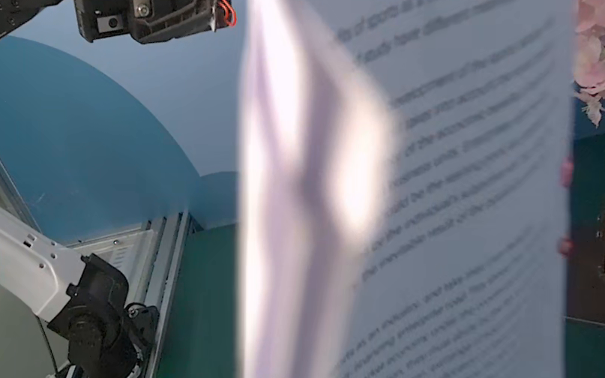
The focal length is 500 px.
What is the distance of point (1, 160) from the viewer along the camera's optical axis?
2.702 ft

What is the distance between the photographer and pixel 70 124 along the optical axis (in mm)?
795

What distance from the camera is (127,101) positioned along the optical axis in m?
0.779

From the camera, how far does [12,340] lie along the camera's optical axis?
2.409 ft

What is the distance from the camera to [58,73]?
749 millimetres

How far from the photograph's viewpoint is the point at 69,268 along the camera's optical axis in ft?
1.745

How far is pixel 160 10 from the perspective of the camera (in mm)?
292

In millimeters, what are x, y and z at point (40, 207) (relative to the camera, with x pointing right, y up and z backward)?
(-489, -30, -877)

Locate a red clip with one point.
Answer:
[225, 10]

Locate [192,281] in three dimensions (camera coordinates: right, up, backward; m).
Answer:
(-0.172, -0.130, -0.755)

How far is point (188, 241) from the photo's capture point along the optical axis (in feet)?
2.756
